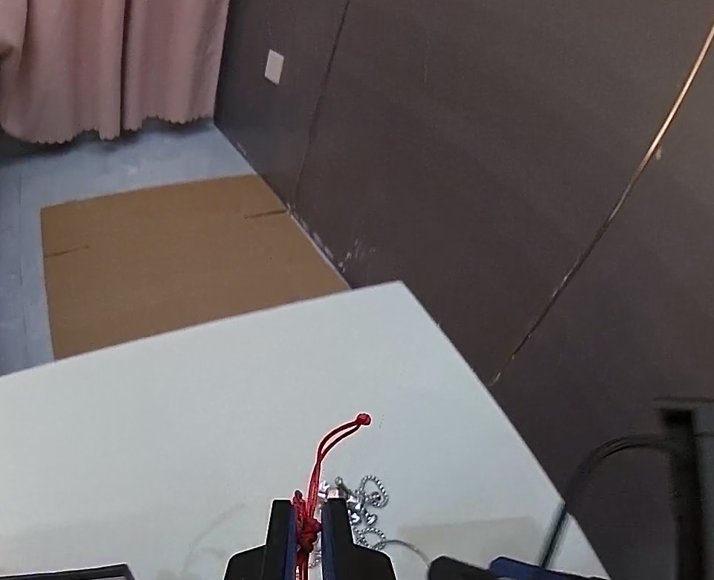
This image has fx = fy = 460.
**the depth at pixel (19,215)?**
1041 mm

**Pixel (392,206) to pixel (19,215), how far?**
1019 mm

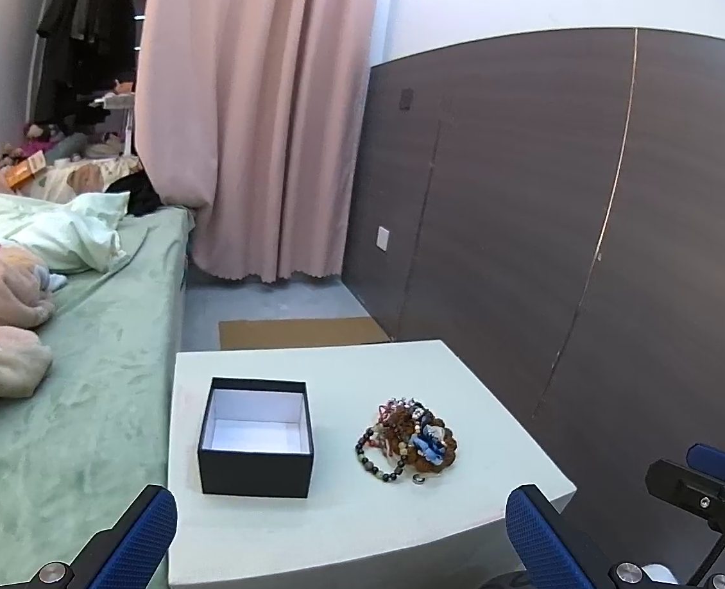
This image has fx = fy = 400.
**the depth at pixel (261,236)?**
1829 mm

**Pixel (261,236) to pixel (452,471), how far?**
1615 mm

